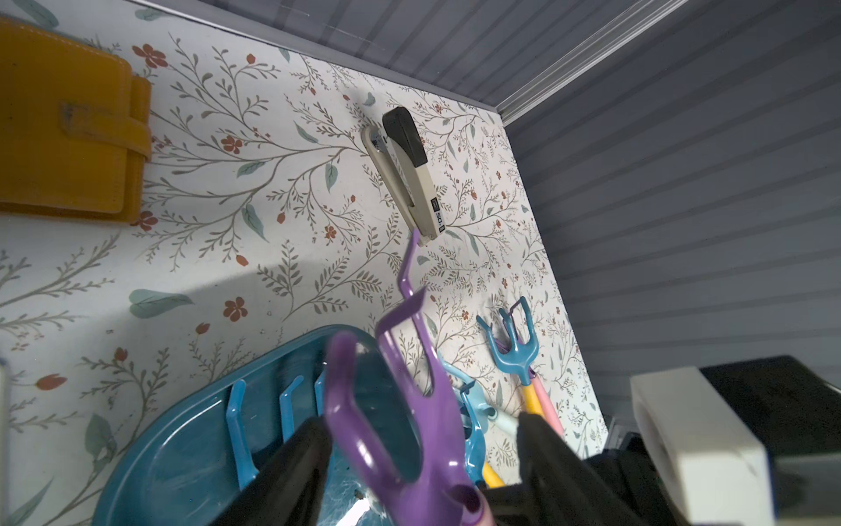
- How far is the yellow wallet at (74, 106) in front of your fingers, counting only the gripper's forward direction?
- 13.2 centimetres
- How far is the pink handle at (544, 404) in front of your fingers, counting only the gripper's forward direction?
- 23.9 centimetres
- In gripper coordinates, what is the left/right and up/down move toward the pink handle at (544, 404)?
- right 18.6 centimetres, down 28.5 centimetres
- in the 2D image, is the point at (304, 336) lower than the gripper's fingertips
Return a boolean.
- false
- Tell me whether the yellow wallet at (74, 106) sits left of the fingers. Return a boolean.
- true
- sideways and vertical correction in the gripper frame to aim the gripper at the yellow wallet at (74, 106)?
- left 20.4 centimetres, up 8.7 centimetres
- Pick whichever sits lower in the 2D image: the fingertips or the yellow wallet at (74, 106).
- the fingertips
